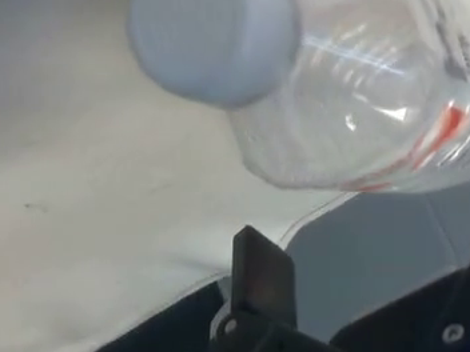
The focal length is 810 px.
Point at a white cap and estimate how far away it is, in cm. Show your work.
Pixel: (214, 30)
Opposite edges: (130, 32), (299, 32)
Apparent size = 299 - 130 = 169 px
Real size ~ 3.5 cm
Distance = focal length * real size / apparent size = 810 * 3.5 / 169 = 16.8 cm
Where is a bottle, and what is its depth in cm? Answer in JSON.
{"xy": [354, 80], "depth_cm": 19.9}
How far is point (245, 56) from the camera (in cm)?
16.2
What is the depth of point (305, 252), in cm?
134.9
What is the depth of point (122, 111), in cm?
27.1
